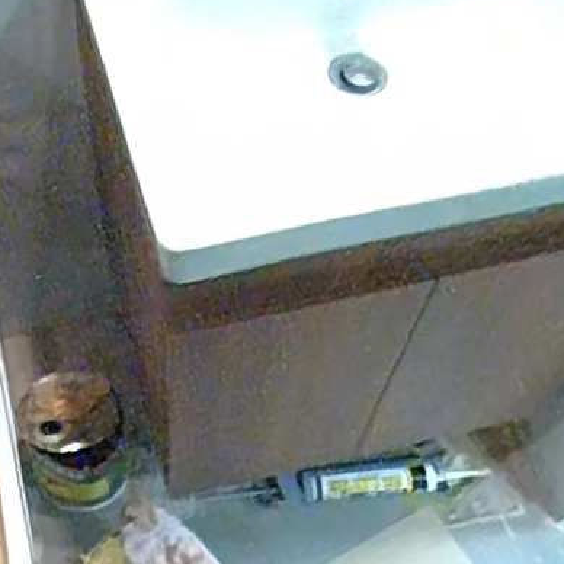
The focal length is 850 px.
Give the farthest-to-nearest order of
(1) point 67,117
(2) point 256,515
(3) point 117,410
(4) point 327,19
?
(2) point 256,515 → (3) point 117,410 → (1) point 67,117 → (4) point 327,19

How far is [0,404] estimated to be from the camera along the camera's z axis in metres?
1.001

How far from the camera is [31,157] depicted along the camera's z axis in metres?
1.093

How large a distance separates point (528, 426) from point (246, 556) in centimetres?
46.6

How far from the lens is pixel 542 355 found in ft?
4.244

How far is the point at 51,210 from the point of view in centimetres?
113.7

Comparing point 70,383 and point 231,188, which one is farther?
point 70,383

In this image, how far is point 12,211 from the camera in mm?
1129

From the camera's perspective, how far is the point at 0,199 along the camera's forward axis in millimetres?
1113

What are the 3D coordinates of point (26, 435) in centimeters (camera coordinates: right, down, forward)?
(-36.5, 22.1, 117.6)

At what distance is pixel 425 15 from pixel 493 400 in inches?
24.55

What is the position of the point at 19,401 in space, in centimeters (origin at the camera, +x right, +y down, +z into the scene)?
(-38.3, 17.6, 119.9)

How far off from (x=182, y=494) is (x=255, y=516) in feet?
0.387

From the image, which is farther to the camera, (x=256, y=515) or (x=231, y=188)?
(x=256, y=515)

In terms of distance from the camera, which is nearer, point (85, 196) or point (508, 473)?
point (85, 196)

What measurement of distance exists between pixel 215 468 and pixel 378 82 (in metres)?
0.662

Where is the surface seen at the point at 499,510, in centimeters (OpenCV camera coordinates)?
(33.2, 36.2, 141.7)

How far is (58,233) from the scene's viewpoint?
1158 millimetres

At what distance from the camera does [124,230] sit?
1171 mm

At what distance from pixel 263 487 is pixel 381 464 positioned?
7.56 inches

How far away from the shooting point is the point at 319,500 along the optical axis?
1.359 meters

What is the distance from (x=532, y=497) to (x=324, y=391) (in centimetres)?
39.8

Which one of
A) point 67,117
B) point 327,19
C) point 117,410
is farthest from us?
point 117,410
